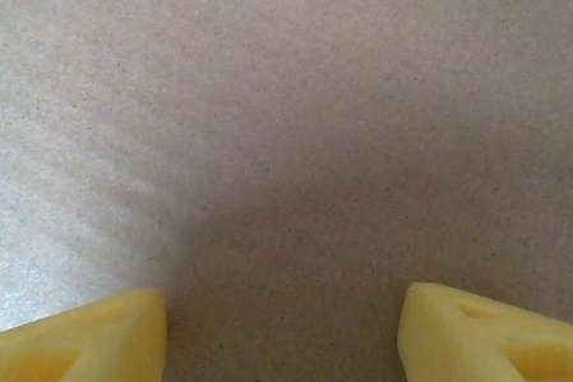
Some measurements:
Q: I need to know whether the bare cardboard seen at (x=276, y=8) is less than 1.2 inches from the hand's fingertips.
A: no
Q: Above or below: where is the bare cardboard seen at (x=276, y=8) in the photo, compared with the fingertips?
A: above
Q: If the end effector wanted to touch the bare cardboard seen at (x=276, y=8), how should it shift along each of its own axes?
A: left by 0.1 inches, up by 1.9 inches and forward by 1.4 inches
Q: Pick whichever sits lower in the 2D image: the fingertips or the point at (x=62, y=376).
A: the point at (x=62, y=376)
